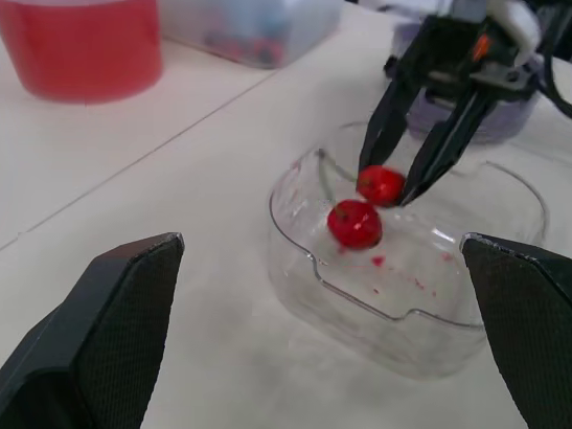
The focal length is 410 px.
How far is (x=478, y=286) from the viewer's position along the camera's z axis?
9.5 centimetres

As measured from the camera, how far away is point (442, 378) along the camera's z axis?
0.247 meters

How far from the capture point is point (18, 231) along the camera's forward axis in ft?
0.995

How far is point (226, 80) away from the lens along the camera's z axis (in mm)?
504

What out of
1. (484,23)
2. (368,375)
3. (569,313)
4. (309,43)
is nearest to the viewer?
(569,313)

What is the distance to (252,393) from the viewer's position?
0.232 m

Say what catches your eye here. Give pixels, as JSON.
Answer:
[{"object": "clear bowl", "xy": [296, 269]}]

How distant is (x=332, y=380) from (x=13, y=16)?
42.9cm

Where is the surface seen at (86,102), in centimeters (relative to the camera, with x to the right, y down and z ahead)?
(-21.4, -12.1, 44.0)

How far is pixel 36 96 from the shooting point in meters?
0.445

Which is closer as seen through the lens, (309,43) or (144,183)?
(144,183)

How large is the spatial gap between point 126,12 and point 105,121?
4.39 inches

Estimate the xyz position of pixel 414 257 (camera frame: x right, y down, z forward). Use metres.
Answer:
(0.099, 0.033, 0.315)

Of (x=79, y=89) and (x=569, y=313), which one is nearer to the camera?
(x=569, y=313)

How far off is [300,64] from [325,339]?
40.5cm

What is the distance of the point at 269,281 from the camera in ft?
0.942

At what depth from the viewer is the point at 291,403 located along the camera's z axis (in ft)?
0.754

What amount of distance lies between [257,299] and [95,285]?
21.4 centimetres
